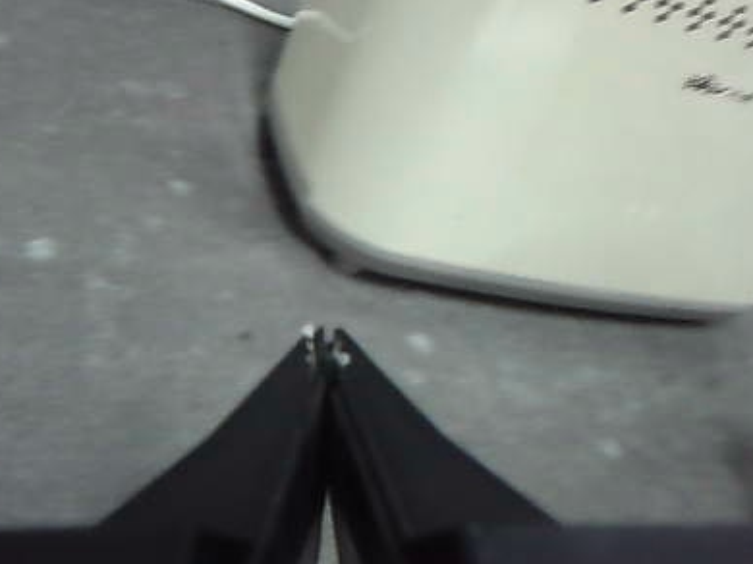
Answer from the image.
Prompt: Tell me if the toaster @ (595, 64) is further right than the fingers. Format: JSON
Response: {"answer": true}

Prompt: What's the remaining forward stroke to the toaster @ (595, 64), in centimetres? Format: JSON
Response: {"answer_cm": 18.2}

